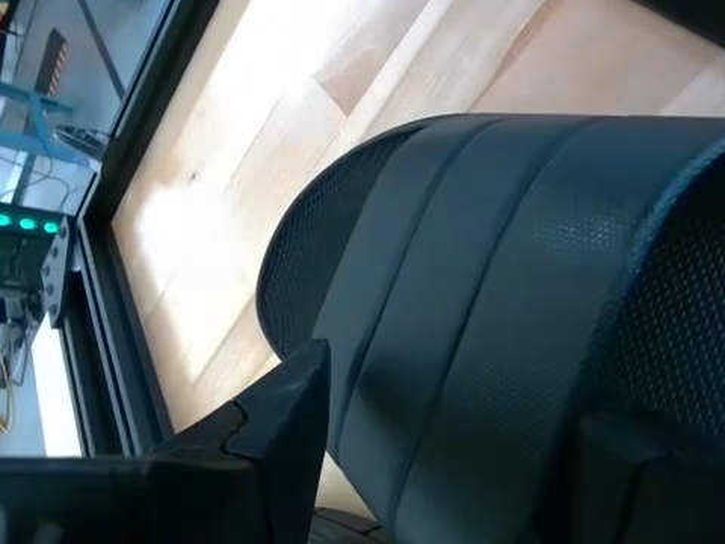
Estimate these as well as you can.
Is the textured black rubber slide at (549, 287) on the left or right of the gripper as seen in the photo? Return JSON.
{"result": "right"}
